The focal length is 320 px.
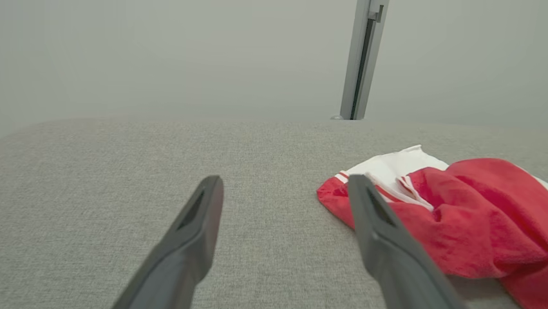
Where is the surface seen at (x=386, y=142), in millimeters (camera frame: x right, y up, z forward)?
(142, 15, 392)

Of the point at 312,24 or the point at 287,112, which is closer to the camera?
the point at 312,24

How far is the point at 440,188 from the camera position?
9.19 inches

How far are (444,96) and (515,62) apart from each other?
17.7cm

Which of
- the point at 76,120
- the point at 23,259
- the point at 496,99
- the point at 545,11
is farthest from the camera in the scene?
the point at 496,99

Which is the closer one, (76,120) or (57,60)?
(76,120)

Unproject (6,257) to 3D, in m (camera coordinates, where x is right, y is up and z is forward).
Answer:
(-0.192, -0.074, 0.227)

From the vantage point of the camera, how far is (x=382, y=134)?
0.42 m

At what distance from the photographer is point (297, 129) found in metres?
0.43

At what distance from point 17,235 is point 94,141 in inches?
6.38

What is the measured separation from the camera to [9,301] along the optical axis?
0.647 feet

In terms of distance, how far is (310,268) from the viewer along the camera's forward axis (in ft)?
0.71

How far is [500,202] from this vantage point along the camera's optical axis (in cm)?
19.6

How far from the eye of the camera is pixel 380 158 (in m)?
0.33

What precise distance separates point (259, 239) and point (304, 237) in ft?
0.11

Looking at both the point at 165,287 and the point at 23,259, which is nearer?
the point at 165,287

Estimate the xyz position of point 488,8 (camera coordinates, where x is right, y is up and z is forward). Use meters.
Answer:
(0.469, 0.320, 0.654)

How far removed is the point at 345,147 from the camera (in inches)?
14.73

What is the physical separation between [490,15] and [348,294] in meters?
0.74

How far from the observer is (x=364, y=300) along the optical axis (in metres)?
0.20

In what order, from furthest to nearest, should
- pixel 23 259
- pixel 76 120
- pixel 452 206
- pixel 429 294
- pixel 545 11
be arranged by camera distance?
pixel 545 11 > pixel 76 120 > pixel 23 259 > pixel 452 206 > pixel 429 294

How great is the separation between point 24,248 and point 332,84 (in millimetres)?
664

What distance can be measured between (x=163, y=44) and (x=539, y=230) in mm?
746
